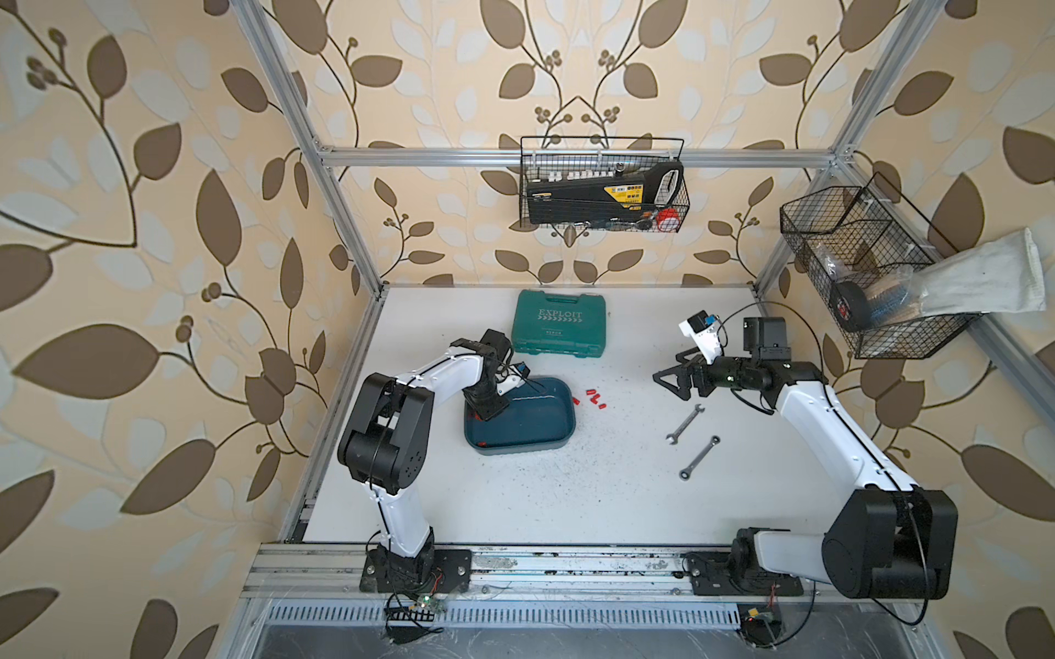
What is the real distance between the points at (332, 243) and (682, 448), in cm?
101.2
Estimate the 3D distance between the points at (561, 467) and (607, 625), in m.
0.288
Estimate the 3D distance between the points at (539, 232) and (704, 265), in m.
0.503
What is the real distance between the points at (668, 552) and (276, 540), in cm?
79.7
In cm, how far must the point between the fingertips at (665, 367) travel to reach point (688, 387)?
10.5
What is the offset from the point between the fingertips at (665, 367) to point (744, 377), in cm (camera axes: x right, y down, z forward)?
9.4, 0.3, -13.4
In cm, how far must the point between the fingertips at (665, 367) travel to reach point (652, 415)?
19.5
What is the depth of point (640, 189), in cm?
83.6
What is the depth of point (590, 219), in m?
0.892
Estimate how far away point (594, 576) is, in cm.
76.7
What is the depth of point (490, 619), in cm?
71.3
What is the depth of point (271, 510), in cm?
82.2
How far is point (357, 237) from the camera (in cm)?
112.1
